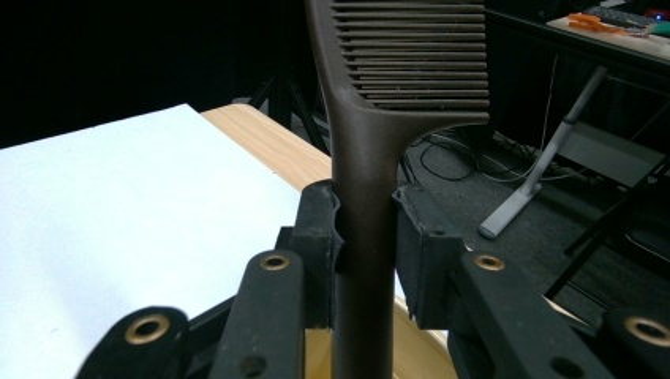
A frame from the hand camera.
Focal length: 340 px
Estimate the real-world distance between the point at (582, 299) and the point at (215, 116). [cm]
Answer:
121.3 cm
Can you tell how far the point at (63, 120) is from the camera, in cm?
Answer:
85.9 cm
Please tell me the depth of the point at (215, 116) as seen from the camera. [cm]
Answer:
50.6 cm
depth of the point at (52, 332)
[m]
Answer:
0.230 m
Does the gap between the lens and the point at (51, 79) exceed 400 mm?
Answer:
yes
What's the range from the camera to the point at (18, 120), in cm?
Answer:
79.2 cm
